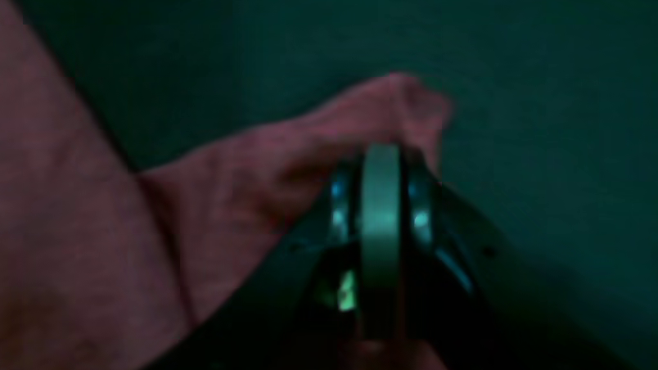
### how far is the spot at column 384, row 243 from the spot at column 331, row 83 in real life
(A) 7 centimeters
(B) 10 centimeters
A

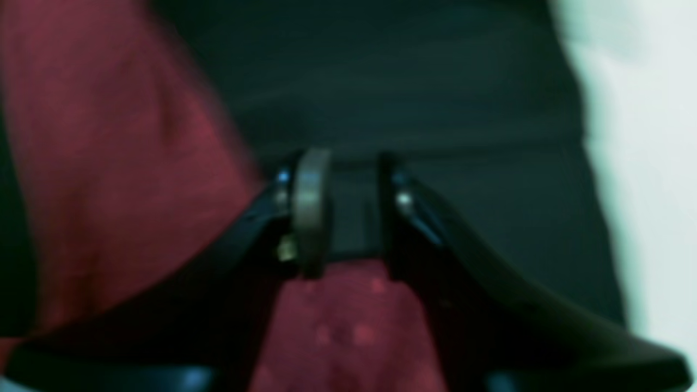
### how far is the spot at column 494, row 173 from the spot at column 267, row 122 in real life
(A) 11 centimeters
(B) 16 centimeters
B

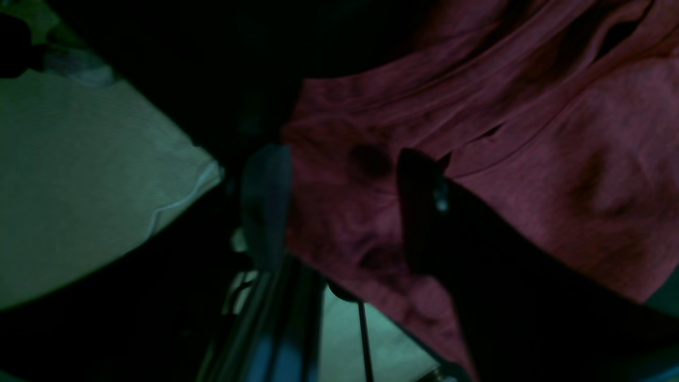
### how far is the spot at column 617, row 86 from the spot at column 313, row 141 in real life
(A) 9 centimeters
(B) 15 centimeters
B

